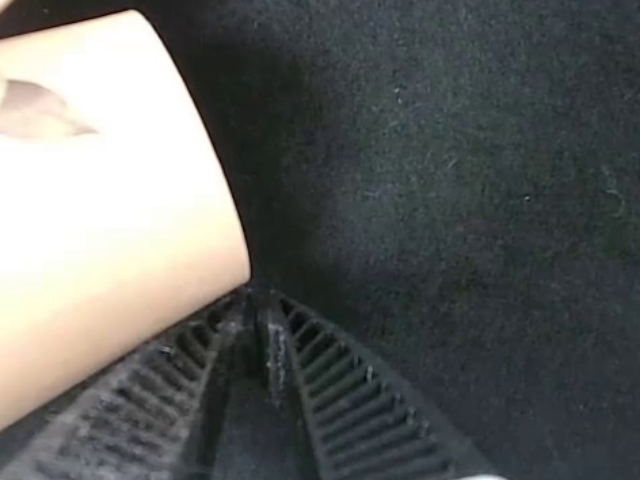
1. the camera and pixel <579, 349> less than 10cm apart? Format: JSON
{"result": false}
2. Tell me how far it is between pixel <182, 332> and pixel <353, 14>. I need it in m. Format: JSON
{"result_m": 0.096}
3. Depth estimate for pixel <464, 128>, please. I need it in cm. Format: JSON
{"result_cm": 16.4}
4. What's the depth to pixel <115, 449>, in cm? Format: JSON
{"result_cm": 8.9}
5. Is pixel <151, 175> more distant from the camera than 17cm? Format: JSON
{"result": false}
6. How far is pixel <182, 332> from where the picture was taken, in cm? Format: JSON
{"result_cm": 11.5}
